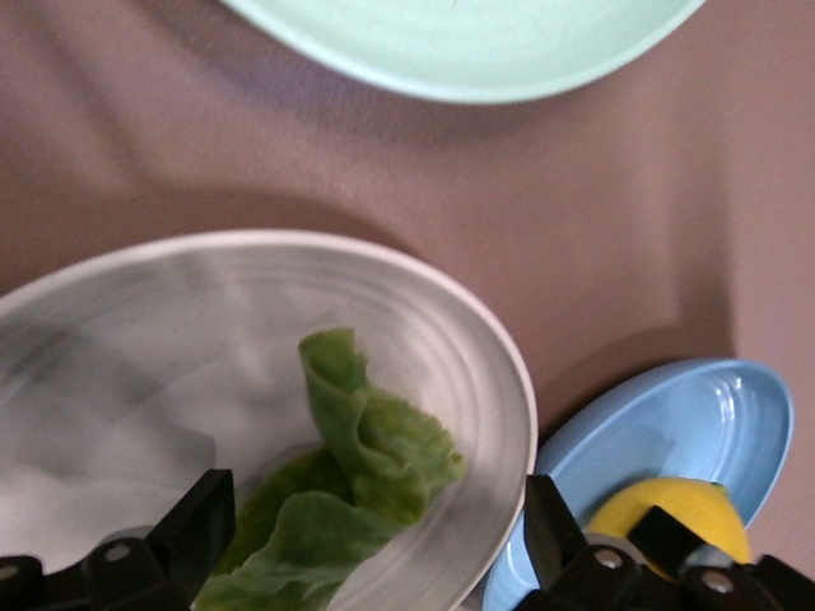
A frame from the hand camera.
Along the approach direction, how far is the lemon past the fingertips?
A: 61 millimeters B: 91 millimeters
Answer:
A: 61 millimeters
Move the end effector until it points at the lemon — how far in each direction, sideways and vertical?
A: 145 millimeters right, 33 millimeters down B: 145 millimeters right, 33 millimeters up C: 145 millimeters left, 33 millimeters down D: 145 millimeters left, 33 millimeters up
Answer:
A: 145 millimeters right, 33 millimeters down
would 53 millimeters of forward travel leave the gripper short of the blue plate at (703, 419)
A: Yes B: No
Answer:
A: Yes
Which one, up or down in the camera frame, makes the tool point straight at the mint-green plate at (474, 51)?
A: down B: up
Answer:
B: up
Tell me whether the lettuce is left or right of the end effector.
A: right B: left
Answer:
B: left
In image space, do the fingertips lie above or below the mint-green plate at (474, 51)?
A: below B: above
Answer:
A: below
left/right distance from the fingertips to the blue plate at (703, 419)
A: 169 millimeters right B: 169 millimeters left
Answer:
A: 169 millimeters right
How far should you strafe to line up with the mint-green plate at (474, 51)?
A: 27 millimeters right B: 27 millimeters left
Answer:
A: 27 millimeters right
